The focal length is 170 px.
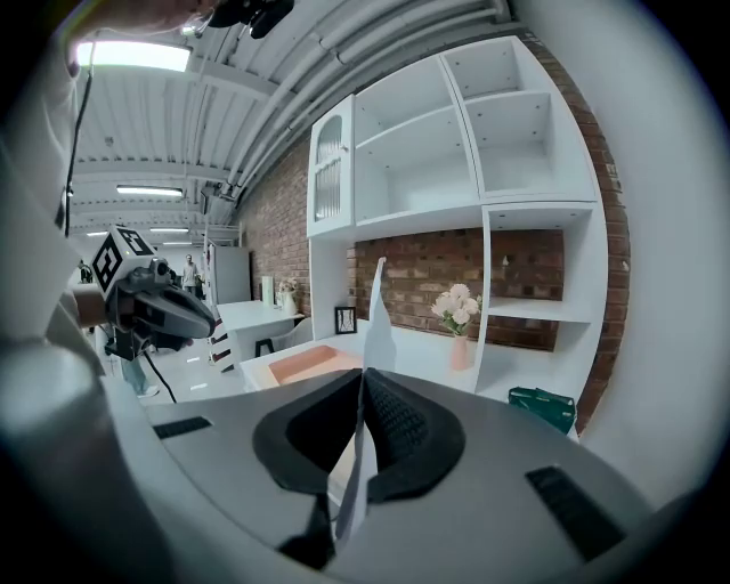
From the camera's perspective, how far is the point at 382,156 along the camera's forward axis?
2.060ft

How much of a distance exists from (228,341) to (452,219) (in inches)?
90.08

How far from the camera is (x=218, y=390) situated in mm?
1239

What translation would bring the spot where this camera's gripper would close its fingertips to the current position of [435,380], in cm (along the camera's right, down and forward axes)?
(23.3, 25.0, 39.3)

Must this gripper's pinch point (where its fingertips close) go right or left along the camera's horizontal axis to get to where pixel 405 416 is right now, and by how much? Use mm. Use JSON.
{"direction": "right", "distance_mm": 25}

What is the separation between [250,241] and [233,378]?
6.654ft

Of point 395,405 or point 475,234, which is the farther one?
point 475,234

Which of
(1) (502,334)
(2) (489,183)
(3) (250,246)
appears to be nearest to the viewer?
(2) (489,183)

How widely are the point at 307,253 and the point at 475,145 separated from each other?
130.2 cm

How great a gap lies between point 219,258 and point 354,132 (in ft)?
8.144

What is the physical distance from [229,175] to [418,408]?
3.139 meters

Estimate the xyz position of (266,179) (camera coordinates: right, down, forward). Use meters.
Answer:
(-1.366, -1.484, 1.982)

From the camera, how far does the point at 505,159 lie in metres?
0.440

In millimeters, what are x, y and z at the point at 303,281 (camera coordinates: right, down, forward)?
(-524, -50, 1435)

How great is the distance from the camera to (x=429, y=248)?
2.454 ft

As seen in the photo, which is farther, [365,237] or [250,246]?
[250,246]

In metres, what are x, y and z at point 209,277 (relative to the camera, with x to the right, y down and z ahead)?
(-2.432, -0.144, 2.168)

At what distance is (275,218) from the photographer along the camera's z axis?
1774 millimetres

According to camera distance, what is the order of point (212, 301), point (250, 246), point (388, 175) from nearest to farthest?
point (388, 175) < point (212, 301) < point (250, 246)

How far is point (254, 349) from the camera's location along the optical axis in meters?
1.091

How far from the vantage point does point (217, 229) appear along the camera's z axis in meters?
2.623

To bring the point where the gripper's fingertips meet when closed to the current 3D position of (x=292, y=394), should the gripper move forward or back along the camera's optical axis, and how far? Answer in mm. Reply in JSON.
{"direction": "back", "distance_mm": 36}

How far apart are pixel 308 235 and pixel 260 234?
184.3 cm

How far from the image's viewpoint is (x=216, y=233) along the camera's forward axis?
2658 mm

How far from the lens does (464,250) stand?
0.652 metres

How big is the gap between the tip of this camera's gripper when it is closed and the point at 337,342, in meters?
0.772
